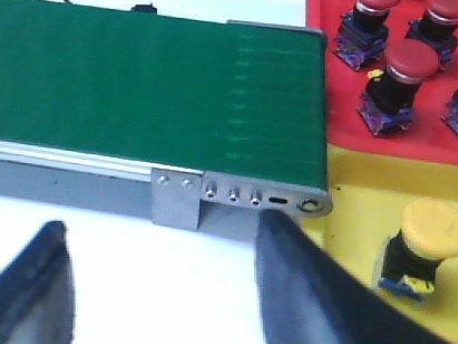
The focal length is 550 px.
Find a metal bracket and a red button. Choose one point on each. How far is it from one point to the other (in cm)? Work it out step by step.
Metal bracket: at (174, 187), depth ≈ 35.6 cm
Red button: at (448, 1), depth ≈ 44.2 cm
Gap in the image plane ≈ 26.0 cm
Depth gap = 44.2 - 35.6 = 8.6 cm
Straight-line distance = √(gap in the image plane² + depth gap²) = √(26.0² + 8.6²) = 27.4 cm
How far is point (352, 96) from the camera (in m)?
0.475
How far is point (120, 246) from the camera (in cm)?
38.7
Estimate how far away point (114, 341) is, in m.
0.344
